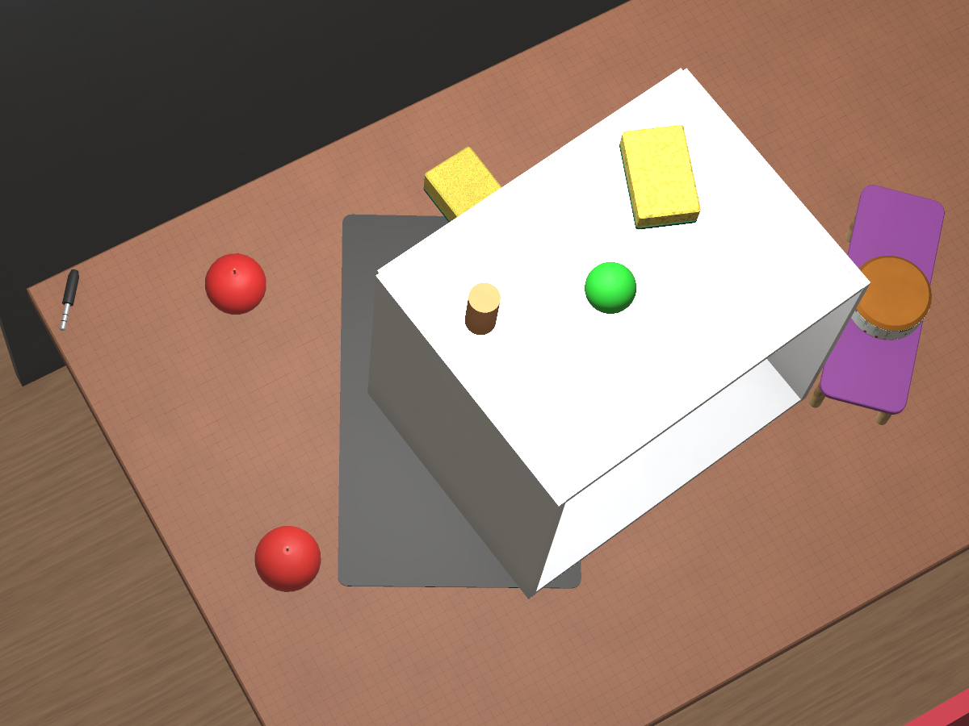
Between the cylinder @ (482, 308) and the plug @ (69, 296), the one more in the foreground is the cylinder.
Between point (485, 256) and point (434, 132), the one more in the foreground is point (485, 256).
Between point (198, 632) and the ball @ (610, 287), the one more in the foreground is the ball @ (610, 287).
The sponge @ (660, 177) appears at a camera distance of 2.30 meters.
